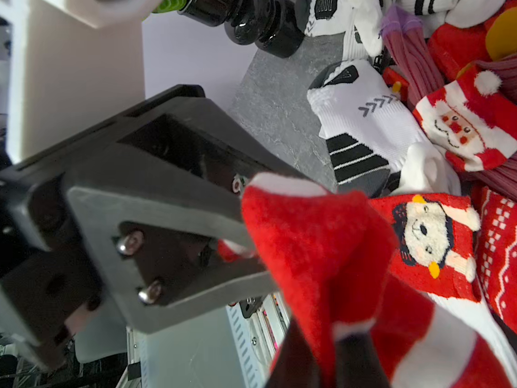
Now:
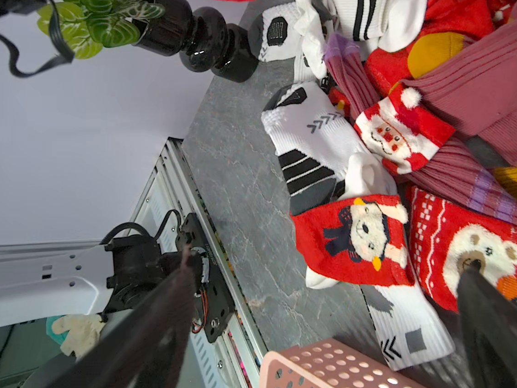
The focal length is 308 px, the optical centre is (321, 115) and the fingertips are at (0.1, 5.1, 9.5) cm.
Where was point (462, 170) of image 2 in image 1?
out of view
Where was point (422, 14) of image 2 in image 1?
out of view
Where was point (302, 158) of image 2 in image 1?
[352, 143]
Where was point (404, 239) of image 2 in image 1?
[472, 248]
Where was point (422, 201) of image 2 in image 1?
[496, 206]
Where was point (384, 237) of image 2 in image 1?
[446, 242]
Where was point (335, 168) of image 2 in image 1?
[390, 158]
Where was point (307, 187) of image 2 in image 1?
[357, 176]
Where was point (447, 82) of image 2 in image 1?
out of view
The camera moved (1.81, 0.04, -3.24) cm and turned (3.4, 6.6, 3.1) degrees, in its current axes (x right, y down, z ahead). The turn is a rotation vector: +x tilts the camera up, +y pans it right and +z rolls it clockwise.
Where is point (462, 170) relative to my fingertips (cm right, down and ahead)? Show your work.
In image 1: out of view, so can't triangulate
Depth by eye ~ 25.4 cm
Right of the camera ~ 11.6 cm
Down from the camera ~ 4.3 cm
Offset = (right, down, depth) - fingertips = (11.6, 4.3, 25.4) - (0.1, 5.1, 9.5) = (11.5, -0.8, 15.9) cm
Between the fingers? no
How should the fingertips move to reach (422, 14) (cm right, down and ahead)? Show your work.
In image 1: out of view, so can't triangulate
Depth by eye ~ 30.1 cm
Right of the camera ~ 9.8 cm
Down from the camera ~ -9.1 cm
Offset = (right, down, depth) - fingertips = (9.8, -9.1, 30.1) - (0.1, 5.1, 9.5) = (9.7, -14.2, 20.6) cm
Between the fingers? no
